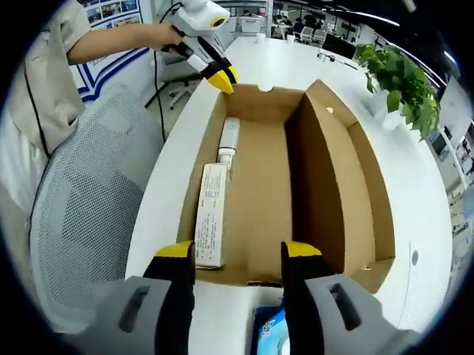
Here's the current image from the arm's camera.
What's the box seen at (209, 217)'s width? Give it in cm. Round it.
3 cm

